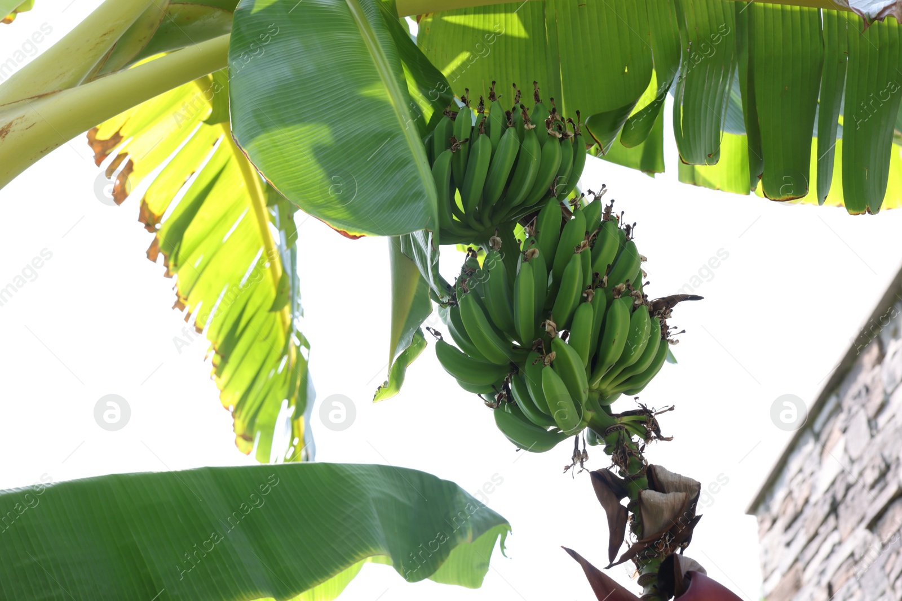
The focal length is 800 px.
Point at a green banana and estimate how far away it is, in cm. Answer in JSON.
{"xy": [476, 171], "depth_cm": 111.6}
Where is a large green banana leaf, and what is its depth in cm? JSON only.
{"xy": [221, 253], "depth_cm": 156.9}
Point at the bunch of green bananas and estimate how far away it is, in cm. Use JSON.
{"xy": [555, 326], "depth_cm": 102.3}
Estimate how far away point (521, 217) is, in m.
1.206
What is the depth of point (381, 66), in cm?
104.6
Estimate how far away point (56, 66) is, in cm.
104.6
